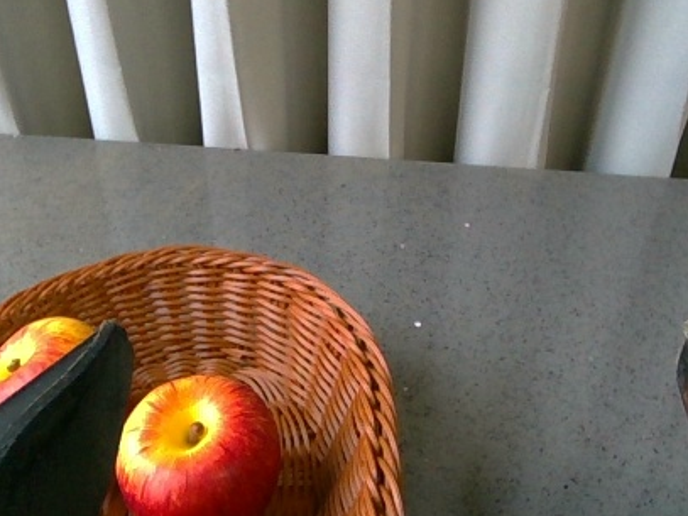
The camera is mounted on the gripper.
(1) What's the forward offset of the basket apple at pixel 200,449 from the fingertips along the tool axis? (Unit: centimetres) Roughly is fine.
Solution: roughly 11 cm
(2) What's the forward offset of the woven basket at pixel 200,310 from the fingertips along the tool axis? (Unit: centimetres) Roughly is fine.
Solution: roughly 25 cm
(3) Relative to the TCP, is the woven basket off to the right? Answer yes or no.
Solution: no
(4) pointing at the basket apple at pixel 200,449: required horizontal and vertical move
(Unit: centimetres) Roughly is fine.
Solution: 7 cm to the left and 16 cm down
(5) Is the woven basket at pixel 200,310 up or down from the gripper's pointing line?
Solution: down
